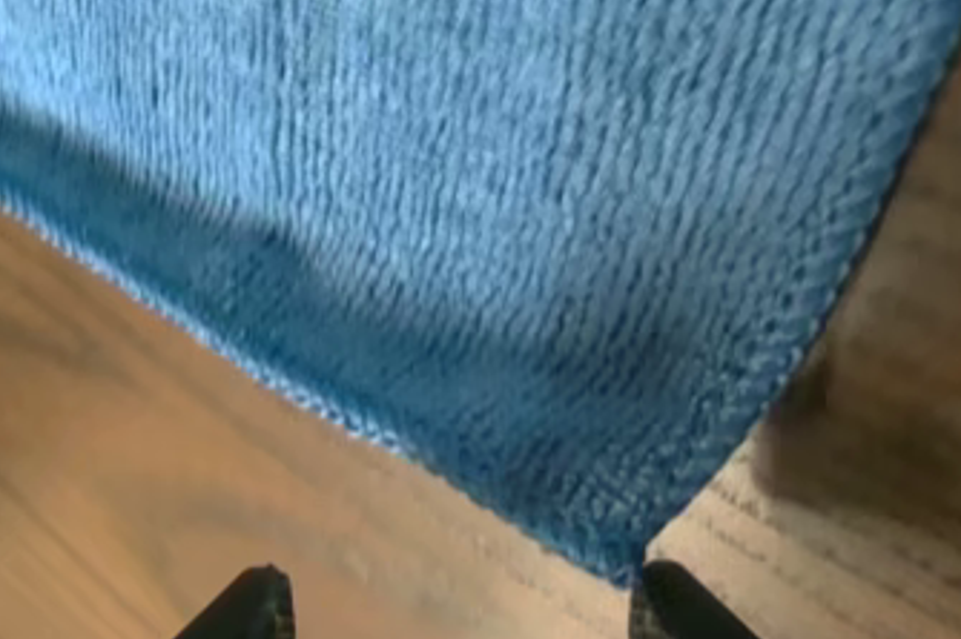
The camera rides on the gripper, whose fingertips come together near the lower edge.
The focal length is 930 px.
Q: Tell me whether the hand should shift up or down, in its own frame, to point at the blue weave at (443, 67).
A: Up
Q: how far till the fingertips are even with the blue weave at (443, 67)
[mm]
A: 26 millimetres
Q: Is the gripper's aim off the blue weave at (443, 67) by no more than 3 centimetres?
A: No
